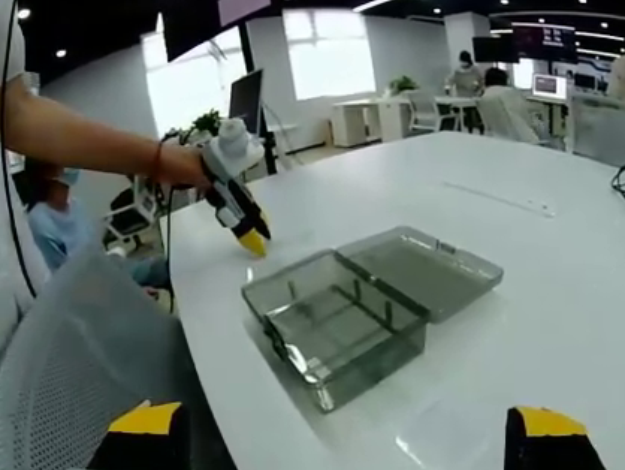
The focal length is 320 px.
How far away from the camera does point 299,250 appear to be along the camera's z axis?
475 mm

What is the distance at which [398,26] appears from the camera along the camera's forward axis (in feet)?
16.772

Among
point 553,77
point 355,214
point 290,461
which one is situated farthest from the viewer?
point 553,77

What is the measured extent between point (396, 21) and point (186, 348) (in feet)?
21.881

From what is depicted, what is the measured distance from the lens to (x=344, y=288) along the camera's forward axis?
355mm

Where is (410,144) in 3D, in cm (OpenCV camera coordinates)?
(34.1, -33.1, 106.6)

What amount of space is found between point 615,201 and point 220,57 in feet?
16.781

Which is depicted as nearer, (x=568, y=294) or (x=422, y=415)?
(x=422, y=415)

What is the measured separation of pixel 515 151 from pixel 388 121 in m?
3.284

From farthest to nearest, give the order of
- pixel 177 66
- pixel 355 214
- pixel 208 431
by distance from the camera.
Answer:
pixel 177 66 > pixel 355 214 > pixel 208 431

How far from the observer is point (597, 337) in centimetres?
20.0

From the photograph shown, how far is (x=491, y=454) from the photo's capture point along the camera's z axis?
5.93 inches

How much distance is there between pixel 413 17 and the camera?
5.078m

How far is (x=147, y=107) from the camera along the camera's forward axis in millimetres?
4080

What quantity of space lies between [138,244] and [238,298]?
259.5 cm

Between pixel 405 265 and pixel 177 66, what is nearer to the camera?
pixel 405 265

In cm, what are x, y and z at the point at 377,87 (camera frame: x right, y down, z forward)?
(113.0, -277.6, 537.4)

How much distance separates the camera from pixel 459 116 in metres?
3.202

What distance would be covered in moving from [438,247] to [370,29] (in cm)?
610.2

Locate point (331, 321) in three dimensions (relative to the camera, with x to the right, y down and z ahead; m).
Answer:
(0.019, 0.089, 0.318)

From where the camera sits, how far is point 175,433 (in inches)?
3.23

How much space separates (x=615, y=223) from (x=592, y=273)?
0.688 ft
